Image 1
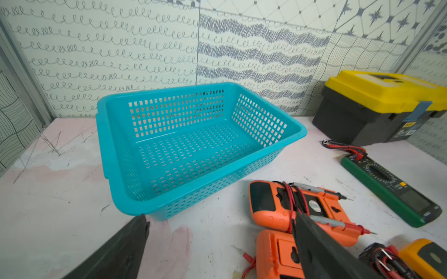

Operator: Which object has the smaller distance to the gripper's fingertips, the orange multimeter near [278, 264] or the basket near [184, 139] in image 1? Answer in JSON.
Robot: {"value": "orange multimeter"}
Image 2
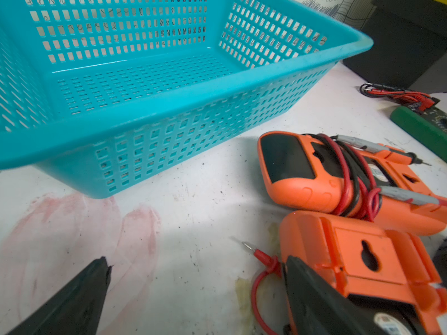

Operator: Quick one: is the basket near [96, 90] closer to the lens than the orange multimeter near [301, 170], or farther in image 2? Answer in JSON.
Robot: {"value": "farther"}
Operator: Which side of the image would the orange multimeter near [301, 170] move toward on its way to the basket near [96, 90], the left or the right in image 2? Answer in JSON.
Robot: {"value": "left"}
